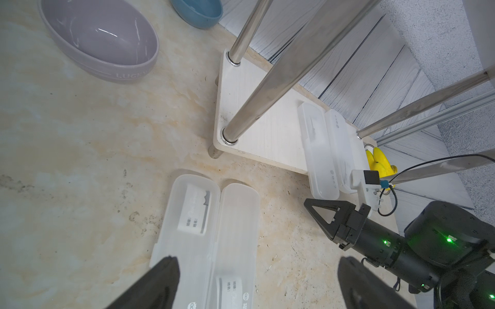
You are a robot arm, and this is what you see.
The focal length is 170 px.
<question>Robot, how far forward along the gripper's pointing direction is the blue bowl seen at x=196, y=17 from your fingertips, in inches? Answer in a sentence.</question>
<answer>Counting only the direction the gripper points, the blue bowl seen at x=196, y=17 is ahead of the jaw tips by 14.9 in.</answer>
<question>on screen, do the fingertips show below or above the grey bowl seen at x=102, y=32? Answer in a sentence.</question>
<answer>In the picture, the fingertips are below the grey bowl seen at x=102, y=32.</answer>
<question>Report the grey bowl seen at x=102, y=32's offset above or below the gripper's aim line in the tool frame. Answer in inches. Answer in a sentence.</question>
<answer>The TCP, moving up or down in the gripper frame to center on the grey bowl seen at x=102, y=32, needs to go 5.2 in up.</answer>
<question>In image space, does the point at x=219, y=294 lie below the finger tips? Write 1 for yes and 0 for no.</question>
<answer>1.</answer>
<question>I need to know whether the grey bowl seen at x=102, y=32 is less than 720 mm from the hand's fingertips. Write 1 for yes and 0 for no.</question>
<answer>1</answer>
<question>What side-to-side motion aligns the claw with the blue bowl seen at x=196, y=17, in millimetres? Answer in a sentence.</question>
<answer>The TCP must translate sideways to align with the blue bowl seen at x=196, y=17, by 116 mm to the left.</answer>
